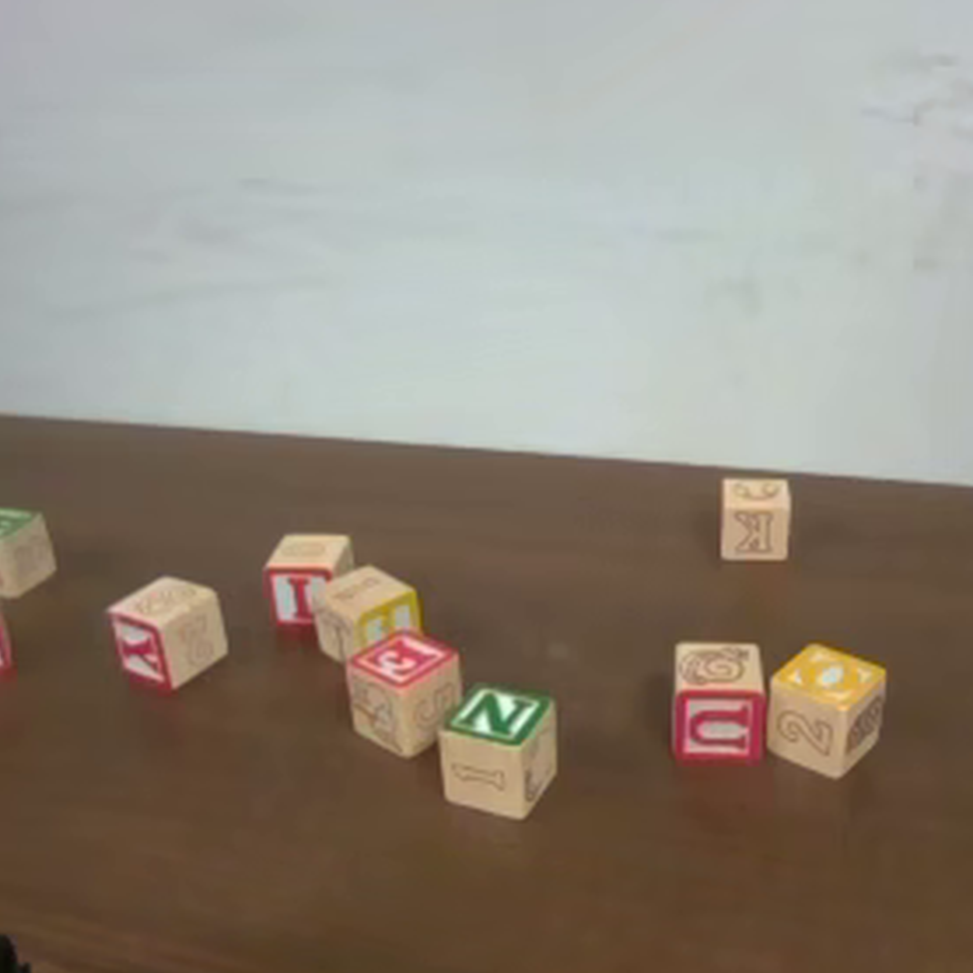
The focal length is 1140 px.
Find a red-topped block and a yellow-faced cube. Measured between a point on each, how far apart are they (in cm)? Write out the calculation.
Red-topped block: pixel (404, 687), depth ≈ 39.6 cm
Yellow-faced cube: pixel (827, 712), depth ≈ 38.4 cm
Offset in the image plane ≈ 14.5 cm
Depth offset = 39.6 - 38.4 = 1.2 cm
Straight-line distance = √(offset in the image plane² + depth offset²) = √(14.5² + 1.2²) = 14.5 cm
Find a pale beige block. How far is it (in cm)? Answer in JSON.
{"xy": [761, 512], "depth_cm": 52.2}
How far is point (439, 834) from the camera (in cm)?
37.0
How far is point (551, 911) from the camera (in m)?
0.339
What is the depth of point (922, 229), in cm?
54.8
